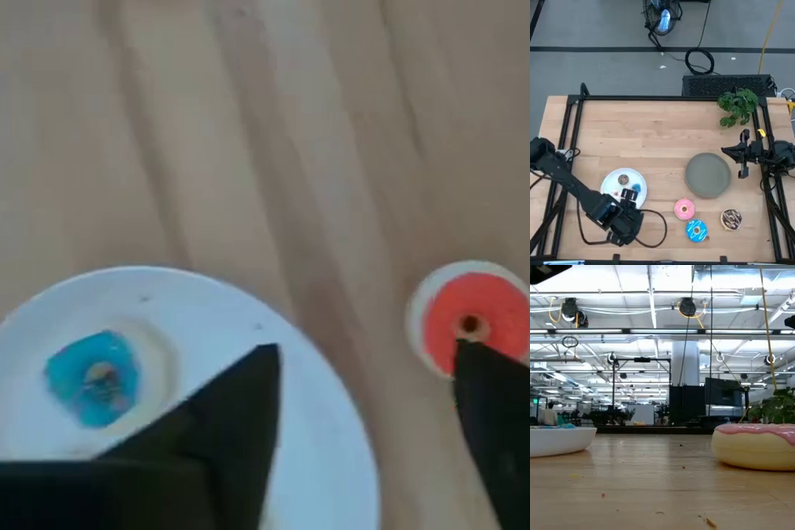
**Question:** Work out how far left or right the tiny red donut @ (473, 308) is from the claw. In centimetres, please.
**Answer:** Should be 5 centimetres right.

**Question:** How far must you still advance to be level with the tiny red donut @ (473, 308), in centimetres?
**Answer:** 8 centimetres along the approach axis.

